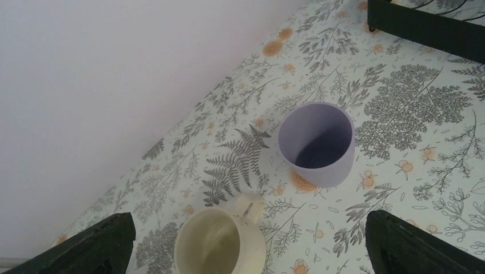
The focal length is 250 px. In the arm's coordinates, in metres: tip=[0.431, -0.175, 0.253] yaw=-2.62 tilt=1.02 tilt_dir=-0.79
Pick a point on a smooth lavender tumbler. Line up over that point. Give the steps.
Smooth lavender tumbler: pixel (317, 129)
Going straight down, the gripper lands at: (331, 263)
Gap right in the picture: about 0.016 m, after correcting for the viewing angle (in raw pixels, the point is left of the landing spot)
Gap up in the picture: about 0.141 m
Picture right, in the arm's axes = (cos(yaw), sin(yaw)) = (cos(-2.62), sin(-2.62)) = (-0.867, -0.498)
Picture up, in the arm's axes = (-sin(yaw), cos(yaw)) = (0.498, -0.867)
Move = gap right * picture right + gap up * picture up = 0.016 * (-0.867, -0.498) + 0.141 * (0.498, -0.867) = (0.056, -0.130) m
Goal = tip + move = (0.431, -0.175) + (0.056, -0.130) = (0.487, -0.305) m
Distance to move = sqrt(0.056^2 + (-0.130)^2) = 0.142 m
Lined up before the move (within 0.02 m)? 0.142 >= 0.02, so no
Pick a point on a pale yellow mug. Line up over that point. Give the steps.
Pale yellow mug: pixel (219, 242)
Going straight down, the gripper lands at: (331, 263)
Gap right in the picture: about -0.147 m
Gap up in the picture: about 0.030 m
Picture right, in the arm's axes = (cos(yaw), sin(yaw)) = (cos(-2.62), sin(-2.62)) = (-0.867, -0.498)
Picture up, in the arm's axes = (-sin(yaw), cos(yaw)) = (0.498, -0.867)
Move = gap right * picture right + gap up * picture up = -0.147 * (-0.867, -0.498) + 0.030 * (0.498, -0.867) = (0.142, 0.047) m
Goal = tip + move = (0.431, -0.175) + (0.142, 0.047) = (0.573, -0.128) m
Distance to move = sqrt(0.142^2 + 0.047^2) = 0.150 m
Lined up before the move (within 0.02 m)? 0.150 >= 0.02, so no
